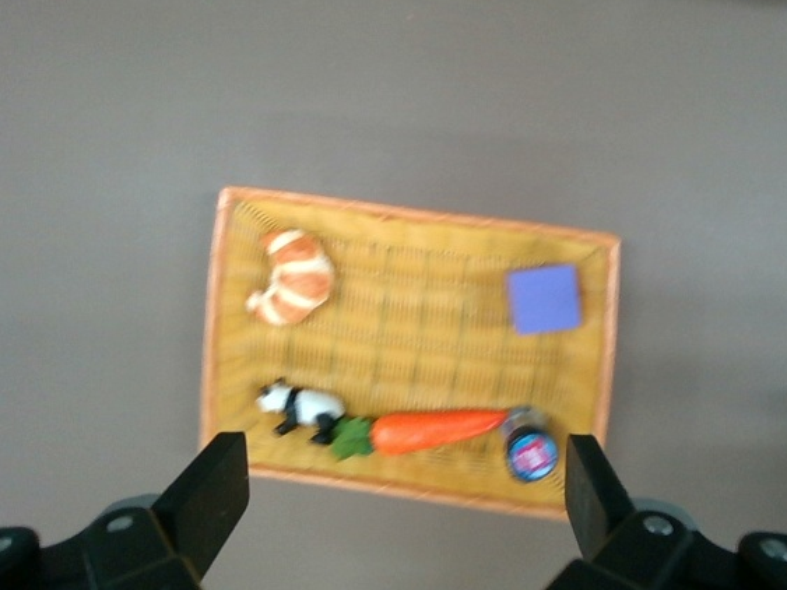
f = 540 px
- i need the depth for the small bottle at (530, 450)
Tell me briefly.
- Roughly 50 cm from the viewpoint.
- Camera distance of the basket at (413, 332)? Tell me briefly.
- The depth is 59 cm.
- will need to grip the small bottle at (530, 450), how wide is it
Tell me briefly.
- Around 4 cm across.
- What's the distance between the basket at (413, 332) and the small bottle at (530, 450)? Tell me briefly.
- Looks like 18 cm.
